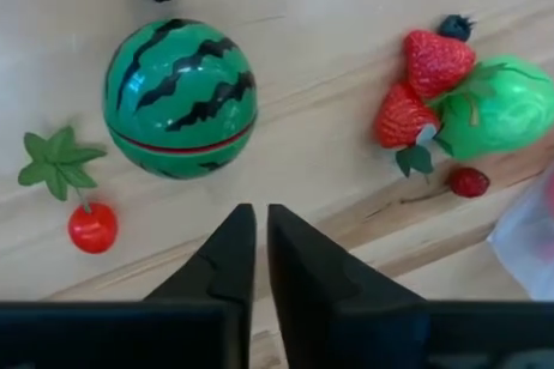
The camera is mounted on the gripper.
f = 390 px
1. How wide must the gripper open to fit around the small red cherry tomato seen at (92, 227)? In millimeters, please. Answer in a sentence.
The span of the small red cherry tomato seen at (92, 227) from edge to edge is 24 millimeters.
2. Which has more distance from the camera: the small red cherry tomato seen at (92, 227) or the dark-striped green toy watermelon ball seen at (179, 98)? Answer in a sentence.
Ranking the dark-striped green toy watermelon ball seen at (179, 98) and the small red cherry tomato seen at (92, 227) by depth, the farther comes out as the small red cherry tomato.
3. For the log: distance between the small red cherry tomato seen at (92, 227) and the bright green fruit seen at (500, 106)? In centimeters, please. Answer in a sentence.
A string stretched from the small red cherry tomato seen at (92, 227) to the bright green fruit seen at (500, 106) would measure 20.8 centimeters.
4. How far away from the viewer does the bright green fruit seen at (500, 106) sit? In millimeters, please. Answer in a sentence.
Seen from the camera, the bright green fruit seen at (500, 106) lies at a depth of 188 millimeters.
